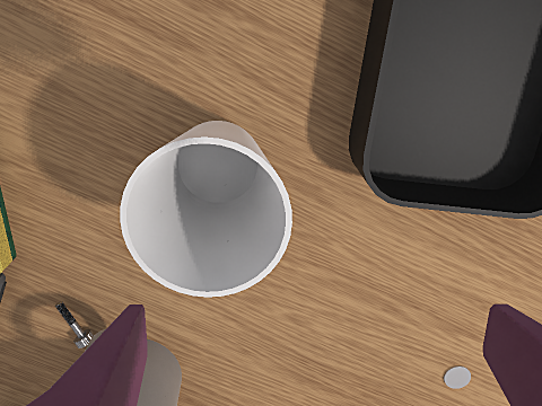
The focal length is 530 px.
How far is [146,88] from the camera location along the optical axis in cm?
32.8

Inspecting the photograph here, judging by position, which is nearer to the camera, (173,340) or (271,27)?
(271,27)

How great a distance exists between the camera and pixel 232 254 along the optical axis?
0.292 metres

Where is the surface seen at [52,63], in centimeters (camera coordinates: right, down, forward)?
(-13.5, -8.6, 32.1)

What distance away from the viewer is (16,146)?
1.107 ft

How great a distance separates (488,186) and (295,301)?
152 mm

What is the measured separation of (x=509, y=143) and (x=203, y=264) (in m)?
0.211

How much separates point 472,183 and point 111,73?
24.3cm

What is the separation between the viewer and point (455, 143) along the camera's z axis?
346 millimetres

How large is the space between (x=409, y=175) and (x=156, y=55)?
0.179 meters

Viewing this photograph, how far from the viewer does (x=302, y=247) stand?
0.370 m

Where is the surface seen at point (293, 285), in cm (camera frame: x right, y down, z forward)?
(1.6, 5.9, 38.0)

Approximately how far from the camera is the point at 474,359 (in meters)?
0.406

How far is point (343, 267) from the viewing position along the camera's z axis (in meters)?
0.376

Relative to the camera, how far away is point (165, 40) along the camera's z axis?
1.047ft
